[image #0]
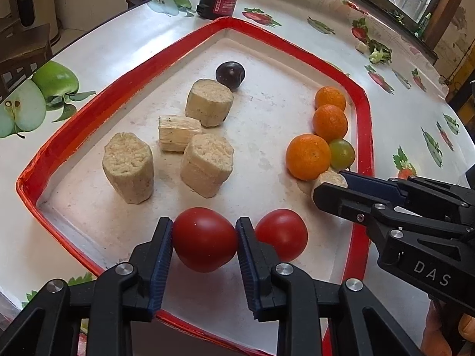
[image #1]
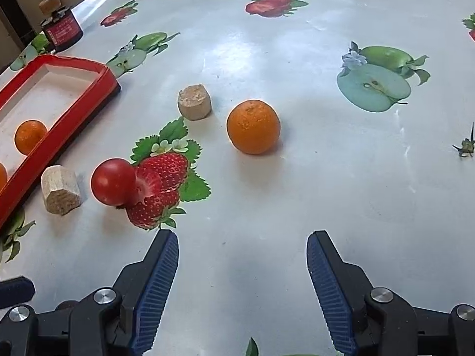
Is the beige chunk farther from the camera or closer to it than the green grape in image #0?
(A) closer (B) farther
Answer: A
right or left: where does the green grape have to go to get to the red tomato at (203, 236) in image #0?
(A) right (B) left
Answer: B
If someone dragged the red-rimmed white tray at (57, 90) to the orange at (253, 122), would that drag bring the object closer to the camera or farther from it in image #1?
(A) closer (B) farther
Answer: A
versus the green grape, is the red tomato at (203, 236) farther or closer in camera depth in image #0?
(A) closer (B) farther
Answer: A
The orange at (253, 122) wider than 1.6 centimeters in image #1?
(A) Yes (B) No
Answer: A
